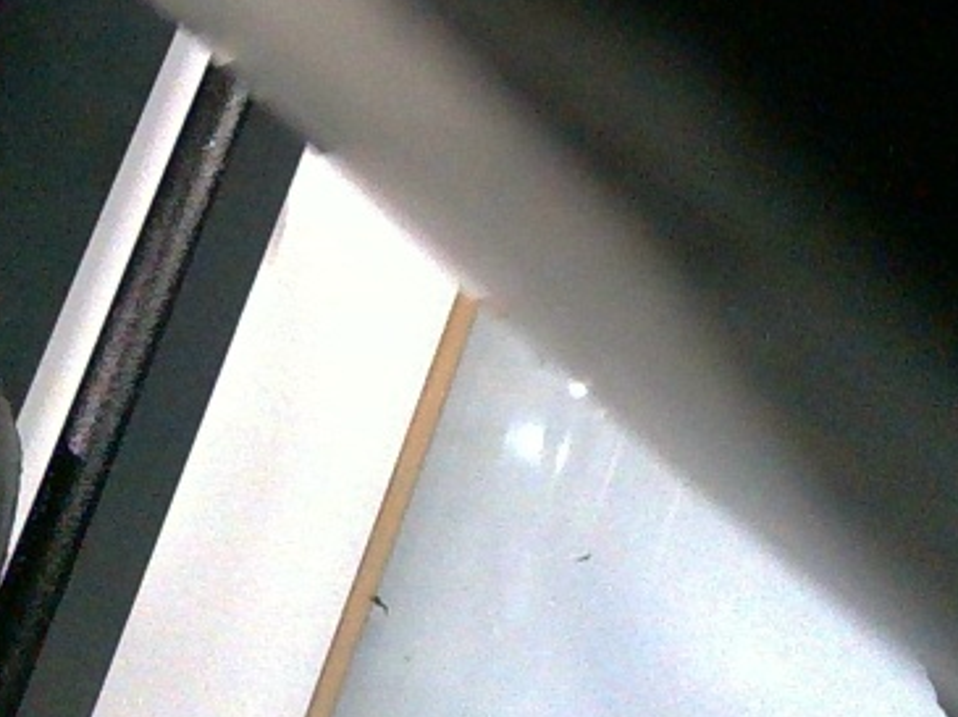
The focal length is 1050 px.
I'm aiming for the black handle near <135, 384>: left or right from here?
Left, judging by the image.
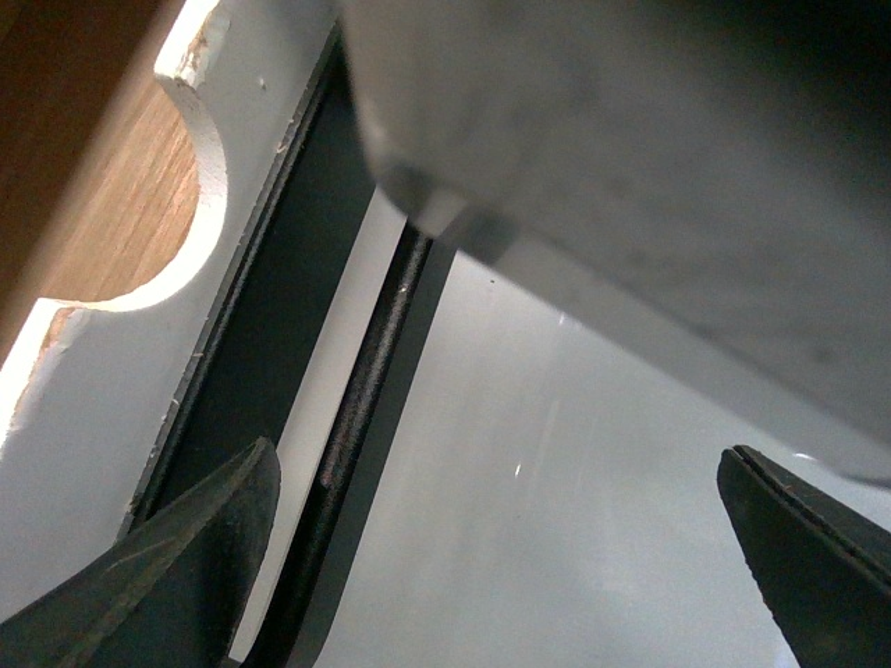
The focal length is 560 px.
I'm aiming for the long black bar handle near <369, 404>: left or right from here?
Left, judging by the image.
